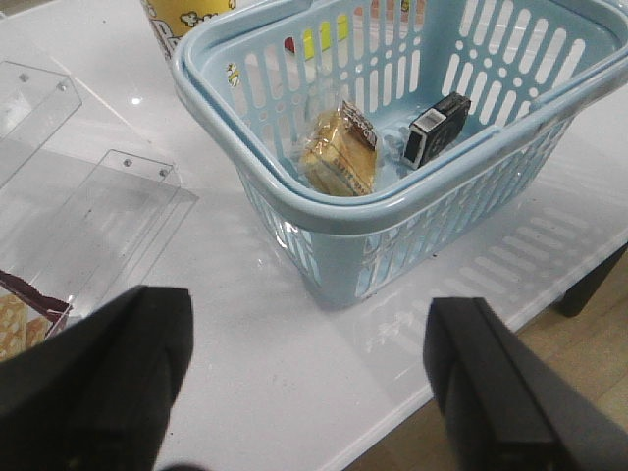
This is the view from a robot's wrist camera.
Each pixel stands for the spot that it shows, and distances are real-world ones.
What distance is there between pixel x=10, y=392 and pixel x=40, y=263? roughly 46 centimeters
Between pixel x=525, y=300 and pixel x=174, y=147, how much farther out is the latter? roughly 14 centimeters
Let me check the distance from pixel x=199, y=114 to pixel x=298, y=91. roughly 15 centimeters
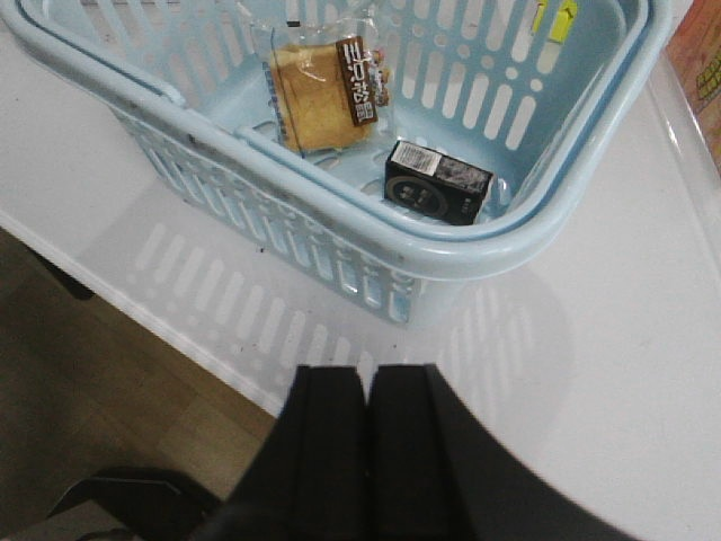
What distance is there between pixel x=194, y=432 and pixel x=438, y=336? roughly 91 centimeters
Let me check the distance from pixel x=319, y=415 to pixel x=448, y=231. roughly 14 centimeters
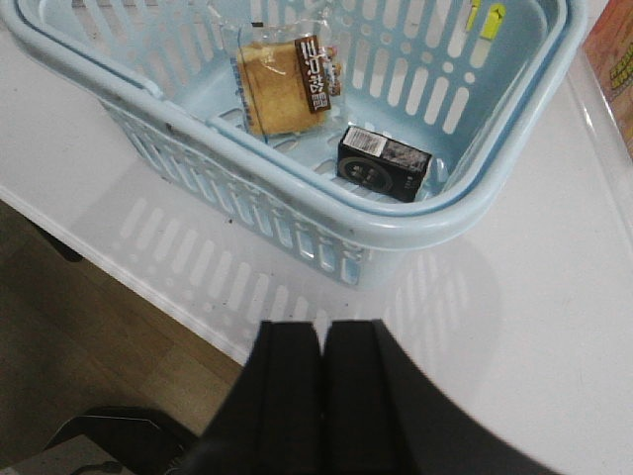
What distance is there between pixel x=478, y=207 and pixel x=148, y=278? roughly 28 centimeters
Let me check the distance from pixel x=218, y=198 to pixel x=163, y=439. roughly 87 centimeters
